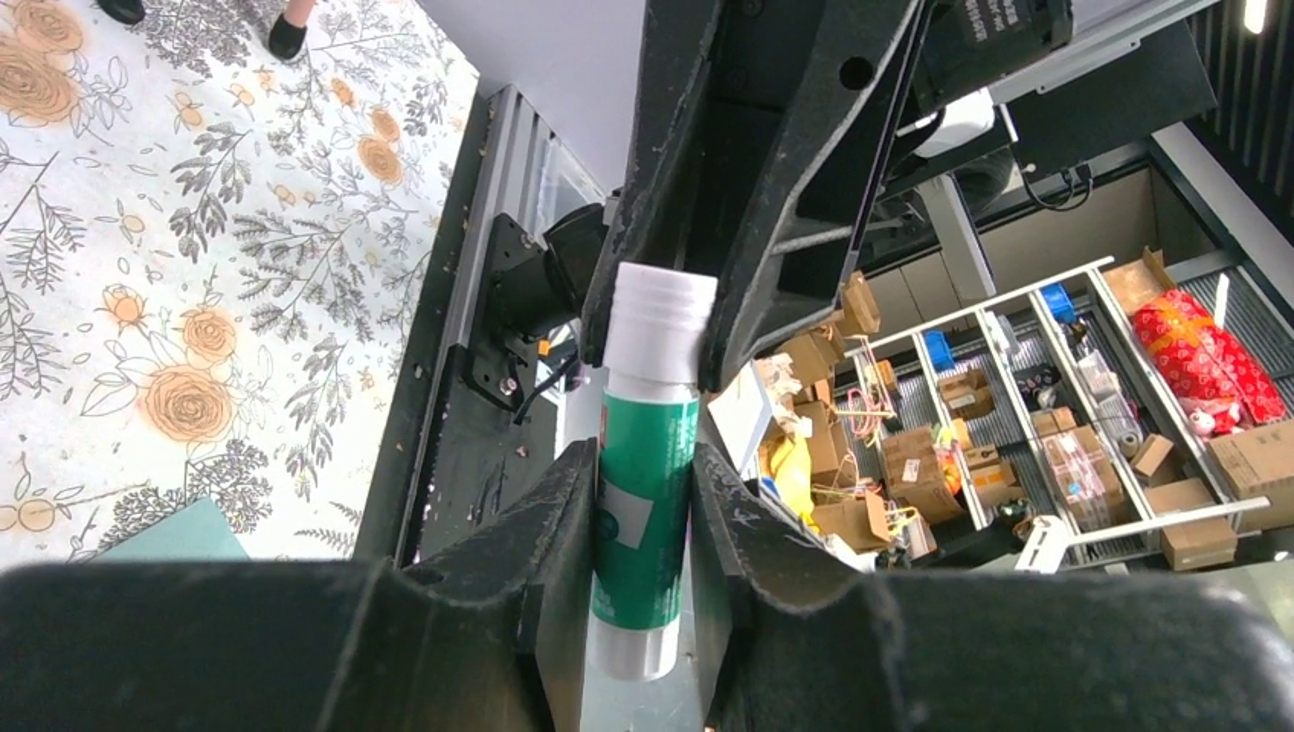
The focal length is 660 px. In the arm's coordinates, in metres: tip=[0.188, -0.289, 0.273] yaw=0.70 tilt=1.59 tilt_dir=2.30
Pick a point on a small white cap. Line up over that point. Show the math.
Small white cap: at (635, 654)
Spot straight below the gripper: (103, 668)
Error right in the image: about 0.007 m
Error up in the image: about -0.041 m (measured in the arm's xy plane; from this camera angle, the point appears above the landing spot)
Image right, in the arm's axes = (cos(yaw), sin(yaw)) = (cos(0.70), sin(0.70)) = (0.765, 0.644)
Image up, in the arm's axes = (-sin(yaw), cos(yaw)) = (-0.644, 0.765)
Move = error right * image right + error up * image up = 0.007 * (0.765, 0.644) + (-0.041) * (-0.644, 0.765) = (0.032, -0.027) m
New position = tip + move = (0.188, -0.289) + (0.032, -0.027) = (0.220, -0.316) m
Length of the move = sqrt(0.032^2 + (-0.027)^2) = 0.042 m
Lined up to begin with (within 0.02 m)? 0.042 >= 0.02, so no
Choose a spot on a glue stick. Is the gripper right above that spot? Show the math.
Glue stick: at (663, 301)
Spot straight below the gripper: (103, 668)
Error right in the image: about -0.032 m (measured in the arm's xy plane; from this camera angle, the point appears right of the landing spot)
Error up in the image: about 0.005 m
Image right, in the arm's axes = (cos(yaw), sin(yaw)) = (cos(0.70), sin(0.70)) = (0.765, 0.644)
Image up, in the arm's axes = (-sin(yaw), cos(yaw)) = (-0.644, 0.765)
Move = error right * image right + error up * image up = -0.032 * (0.765, 0.644) + 0.005 * (-0.644, 0.765) = (-0.028, -0.017) m
New position = tip + move = (0.188, -0.289) + (-0.028, -0.017) = (0.160, -0.306) m
Length of the move = sqrt((-0.028)^2 + (-0.017)^2) = 0.033 m
Lined up (within 0.02 m)? 0.033 >= 0.02, so no
